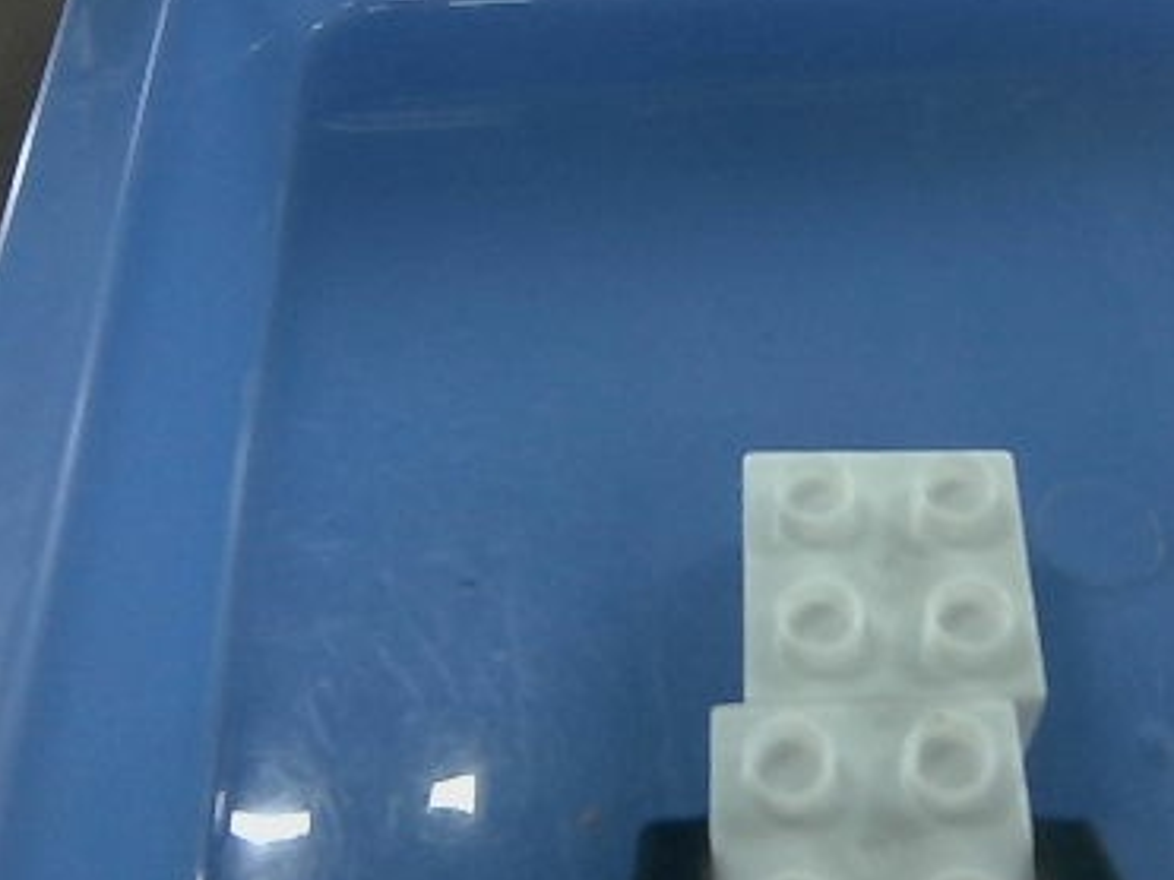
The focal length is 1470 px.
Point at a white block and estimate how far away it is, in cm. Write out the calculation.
Position in the image: (890, 587)
Opposite edges: (745, 598), (1030, 598)
Span in the image = 1030 - 745 = 285 px
Actual span ≈ 3.1 cm
Distance = focal length * actual span / span in the image = 1470 * 3.1 / 285 = 16.0 cm
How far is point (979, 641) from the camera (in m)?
0.16
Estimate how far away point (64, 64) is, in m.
0.20
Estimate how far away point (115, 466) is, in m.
0.17
